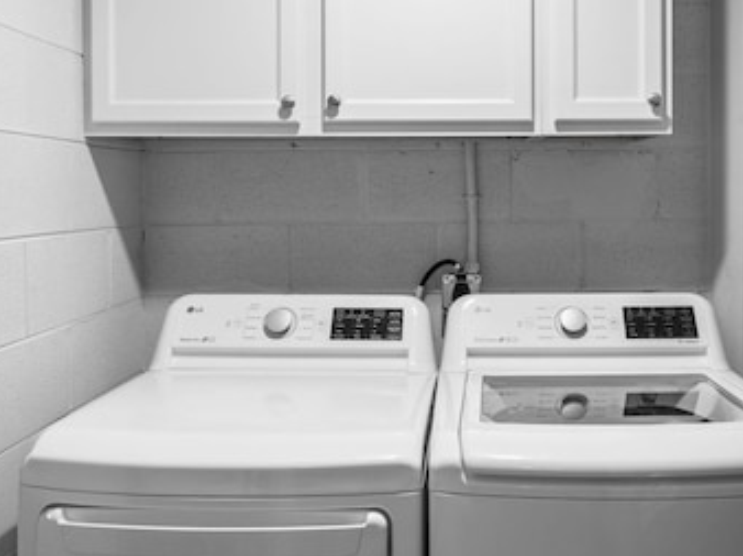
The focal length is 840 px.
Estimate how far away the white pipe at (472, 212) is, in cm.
240.0
